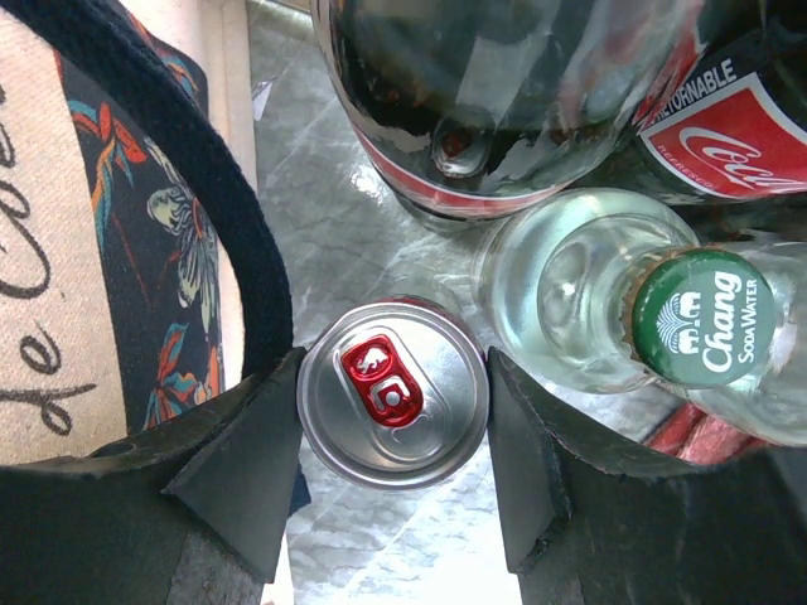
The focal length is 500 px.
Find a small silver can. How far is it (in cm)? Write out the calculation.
Position in the image: (394, 390)
Edge pixels: (393, 296), (393, 489)
Apparent span = 489 - 296 = 193 px
True span ≈ 5.1 cm
Depth = focal length * true span / apparent span = 500 * 5.1 / 193 = 13.2 cm
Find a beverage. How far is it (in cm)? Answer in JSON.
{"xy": [486, 103], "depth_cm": 6.4}
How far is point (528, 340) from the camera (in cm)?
14.7
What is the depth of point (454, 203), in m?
0.101
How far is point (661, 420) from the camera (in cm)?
26.4
